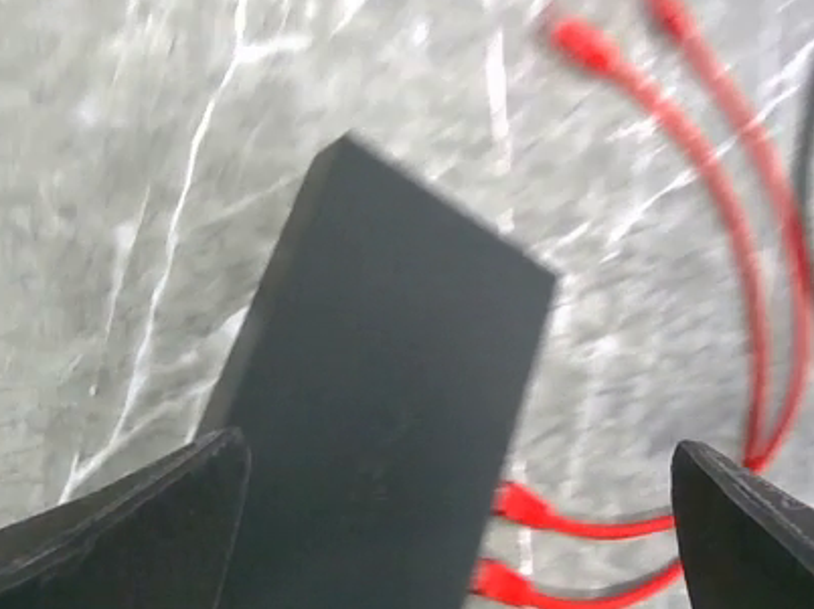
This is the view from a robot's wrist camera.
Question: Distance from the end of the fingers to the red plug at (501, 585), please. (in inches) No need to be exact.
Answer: Approximately 6 inches.

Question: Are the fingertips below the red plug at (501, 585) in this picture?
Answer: No.

